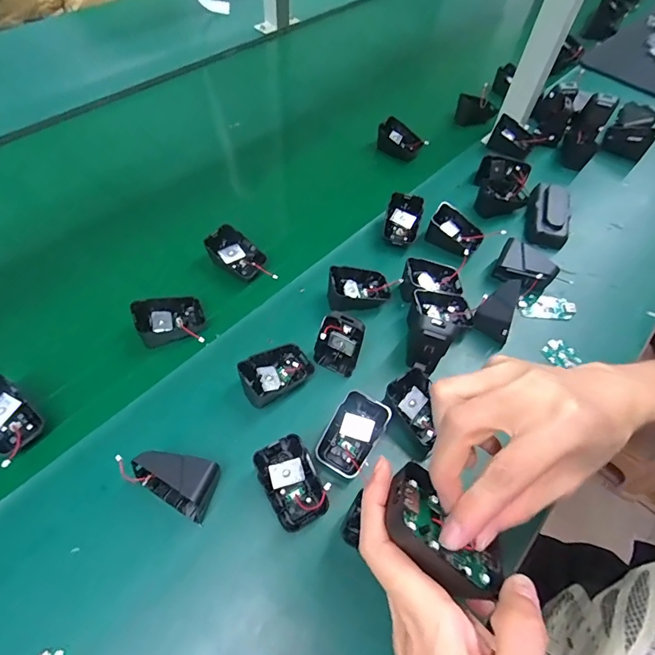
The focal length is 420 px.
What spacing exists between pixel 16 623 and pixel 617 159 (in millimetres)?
929

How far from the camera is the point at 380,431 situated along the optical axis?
0.378 metres

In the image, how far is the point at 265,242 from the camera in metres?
1.337

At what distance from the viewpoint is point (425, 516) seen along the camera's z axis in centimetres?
21.7

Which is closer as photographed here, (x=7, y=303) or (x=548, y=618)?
(x=548, y=618)

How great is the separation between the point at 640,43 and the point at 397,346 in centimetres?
101.7

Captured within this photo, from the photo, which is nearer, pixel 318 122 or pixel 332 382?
pixel 332 382

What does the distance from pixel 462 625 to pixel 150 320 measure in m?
0.380

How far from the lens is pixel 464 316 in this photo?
46.7 cm

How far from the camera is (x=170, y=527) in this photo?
344 millimetres

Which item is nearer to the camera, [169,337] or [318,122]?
[169,337]

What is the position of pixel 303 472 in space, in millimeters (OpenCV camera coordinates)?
(-20, 124, 360)

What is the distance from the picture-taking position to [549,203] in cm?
57.6

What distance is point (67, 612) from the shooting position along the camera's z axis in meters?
0.314

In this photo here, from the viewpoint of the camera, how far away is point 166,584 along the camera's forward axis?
1.054ft

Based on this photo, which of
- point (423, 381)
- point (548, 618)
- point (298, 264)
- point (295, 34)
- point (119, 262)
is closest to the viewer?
point (548, 618)

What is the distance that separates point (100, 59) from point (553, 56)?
91.4 cm

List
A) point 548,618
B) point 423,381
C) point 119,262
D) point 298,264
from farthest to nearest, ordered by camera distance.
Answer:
point 298,264 > point 119,262 > point 423,381 > point 548,618

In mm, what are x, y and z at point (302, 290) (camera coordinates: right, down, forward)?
(-30, -44, 494)

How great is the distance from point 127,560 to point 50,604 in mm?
60

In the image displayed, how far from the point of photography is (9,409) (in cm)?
38.6

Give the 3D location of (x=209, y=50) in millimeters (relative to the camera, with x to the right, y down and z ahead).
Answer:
(-254, -599, 903)

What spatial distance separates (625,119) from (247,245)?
0.674 metres
